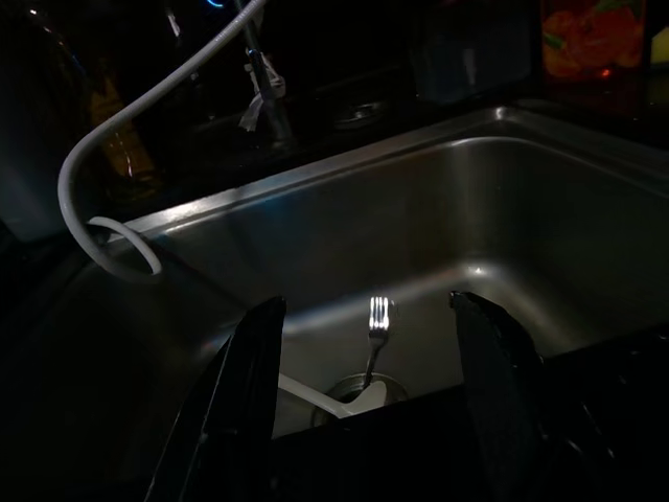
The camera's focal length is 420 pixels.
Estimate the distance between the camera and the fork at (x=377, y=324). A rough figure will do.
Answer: around 50 cm
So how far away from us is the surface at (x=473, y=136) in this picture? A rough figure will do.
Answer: around 46 cm
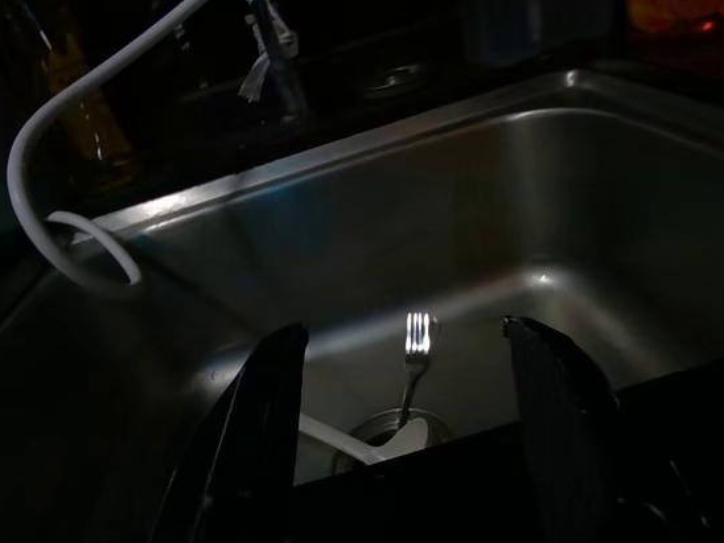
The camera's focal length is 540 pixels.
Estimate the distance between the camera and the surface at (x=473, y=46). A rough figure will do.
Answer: around 49 cm
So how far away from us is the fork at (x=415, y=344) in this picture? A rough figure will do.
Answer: around 50 cm
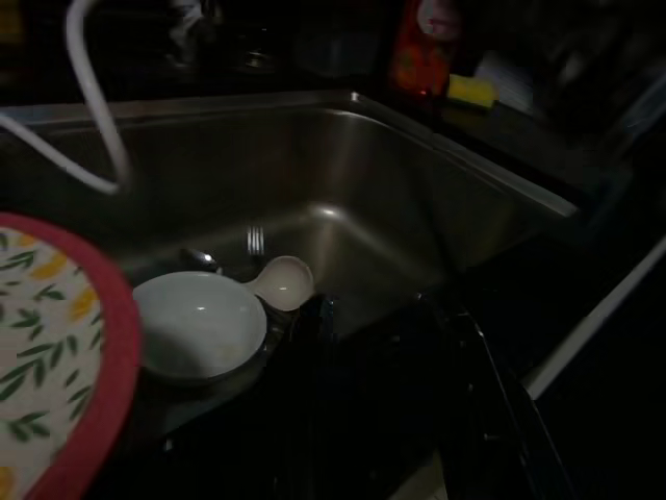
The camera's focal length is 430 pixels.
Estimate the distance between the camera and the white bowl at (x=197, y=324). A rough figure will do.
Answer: around 48 cm
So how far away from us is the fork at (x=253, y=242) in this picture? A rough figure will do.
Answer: around 60 cm
